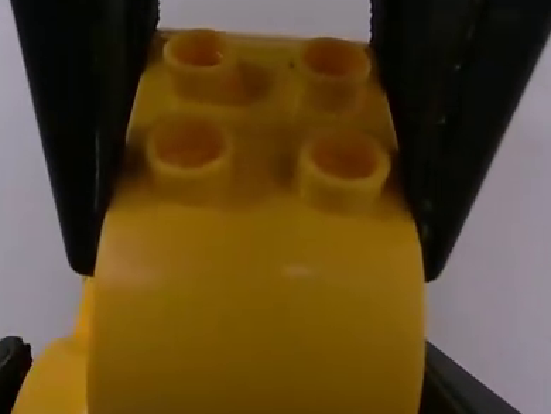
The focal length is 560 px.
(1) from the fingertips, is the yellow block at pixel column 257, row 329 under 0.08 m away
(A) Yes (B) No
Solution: (A) Yes
